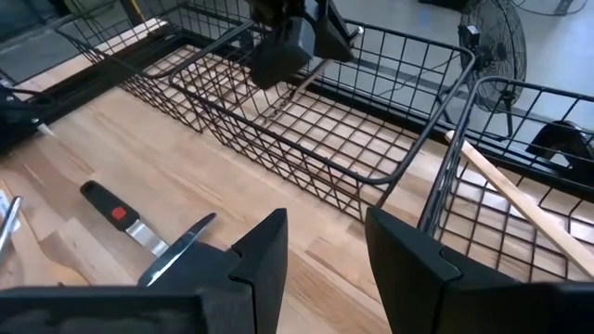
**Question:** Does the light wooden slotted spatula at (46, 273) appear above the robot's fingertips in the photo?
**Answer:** no

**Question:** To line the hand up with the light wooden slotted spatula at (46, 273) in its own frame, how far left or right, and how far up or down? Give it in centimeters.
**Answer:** 28.9 cm to the left; 16.6 cm down

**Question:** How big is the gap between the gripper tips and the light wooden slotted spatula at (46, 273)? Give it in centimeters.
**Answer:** approx 37.3 cm

